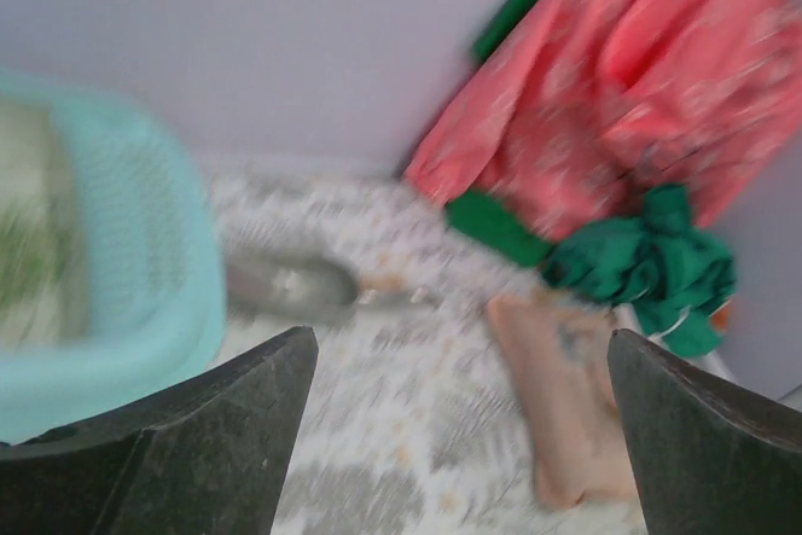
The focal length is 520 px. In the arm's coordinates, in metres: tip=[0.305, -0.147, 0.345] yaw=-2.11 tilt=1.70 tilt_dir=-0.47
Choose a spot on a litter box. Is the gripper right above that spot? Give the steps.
Litter box: at (99, 327)
Spot straight below the gripper: below the image
Error right in the image ≈ -0.159 m
Error up in the image ≈ 0.126 m
Image right, in the arm's axes = (cos(yaw), sin(yaw)) = (cos(-2.11), sin(-2.11)) = (-0.513, -0.858)
Image up, in the arm's axes = (-sin(yaw), cos(yaw)) = (0.858, -0.513)
Move = error right × image right + error up × image up = -0.159 × (-0.513, -0.858) + 0.126 × (0.858, -0.513) = (0.190, 0.072) m
Target = tip + move = (0.305, -0.147) + (0.190, 0.072) = (0.495, -0.075) m
Distance to move = √(0.190² + 0.072²) = 0.203 m
Lined up (within 0.02 m)? 0.203 ≥ 0.02, so no
